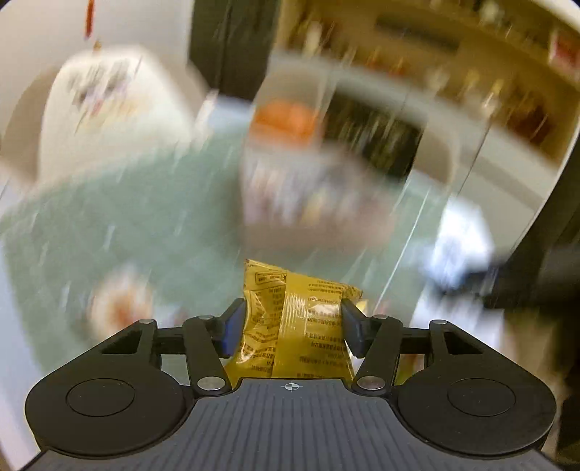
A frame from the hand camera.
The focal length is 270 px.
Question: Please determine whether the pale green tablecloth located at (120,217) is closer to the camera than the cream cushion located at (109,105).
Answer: yes

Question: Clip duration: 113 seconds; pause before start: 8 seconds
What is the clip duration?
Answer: 113 seconds

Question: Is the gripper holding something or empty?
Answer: It is holding something between its two fingers.

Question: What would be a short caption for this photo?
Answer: Gripper holding a yellow packet over a table

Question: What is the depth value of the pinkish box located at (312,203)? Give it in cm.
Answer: about 39.8 centimetres

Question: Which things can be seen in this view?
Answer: A black gripper, a shiny yellow packet, a greenish tabletop, a pinkish box, and blurry chairs and shelves are in view.

